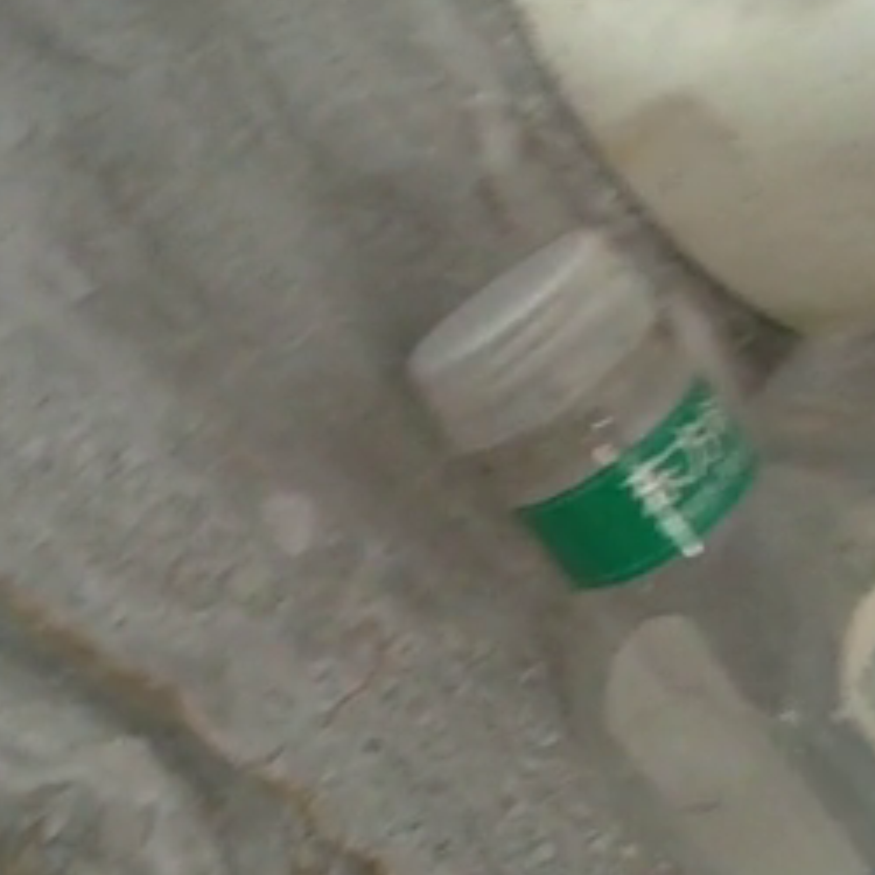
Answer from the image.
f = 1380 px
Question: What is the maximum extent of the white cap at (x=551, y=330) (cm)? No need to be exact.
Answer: 4

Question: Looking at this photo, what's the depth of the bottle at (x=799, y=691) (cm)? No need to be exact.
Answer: 21

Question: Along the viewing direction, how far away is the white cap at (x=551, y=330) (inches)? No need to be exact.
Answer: 8

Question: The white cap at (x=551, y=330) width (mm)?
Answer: 24

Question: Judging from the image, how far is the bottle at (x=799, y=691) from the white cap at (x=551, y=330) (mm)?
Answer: 69

